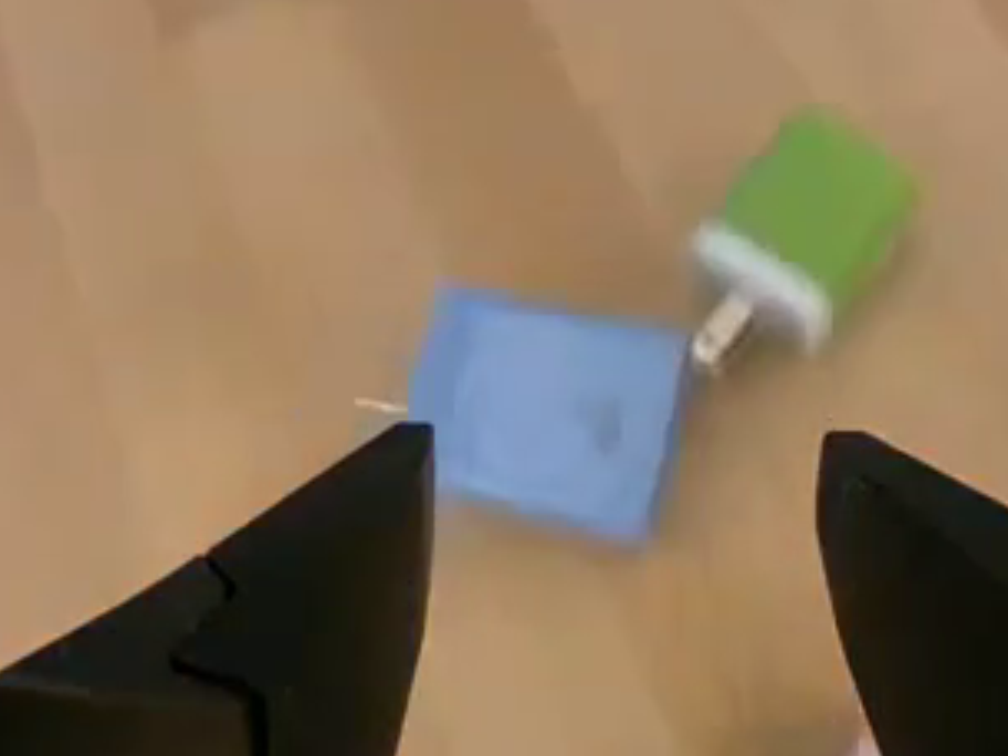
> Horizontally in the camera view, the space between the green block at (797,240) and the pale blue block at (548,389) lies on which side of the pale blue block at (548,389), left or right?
right
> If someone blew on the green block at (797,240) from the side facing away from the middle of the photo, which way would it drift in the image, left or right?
left
